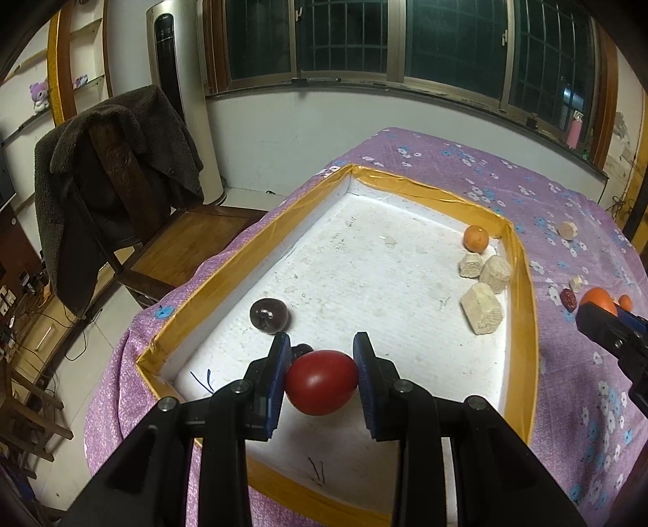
> What margin of depth does the dark coat seen at 118,195 have over the red egg-shaped fruit seen at 322,383? Round it.
around 46cm
> How much more distant than the point at 347,259 is the point at 354,119? Round it.
around 97cm
> Quick one: depth of the dark round fruit seen at 269,315? Round it.
around 16cm
> Please report the distance between the lens and the point at 244,109. Round it.
around 139cm
> Which of the point at 335,457 and the point at 238,228 is at the front, depth-wise?
the point at 335,457
